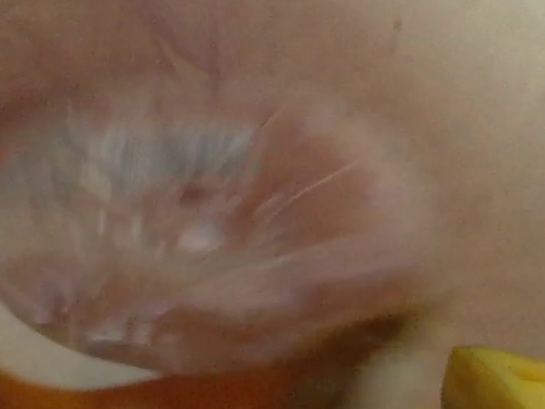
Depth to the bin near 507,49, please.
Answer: approximately 131 mm
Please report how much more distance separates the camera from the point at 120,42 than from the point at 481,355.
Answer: approximately 87 mm
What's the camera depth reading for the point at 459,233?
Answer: approximately 187 mm
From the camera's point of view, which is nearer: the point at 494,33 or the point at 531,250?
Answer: the point at 494,33
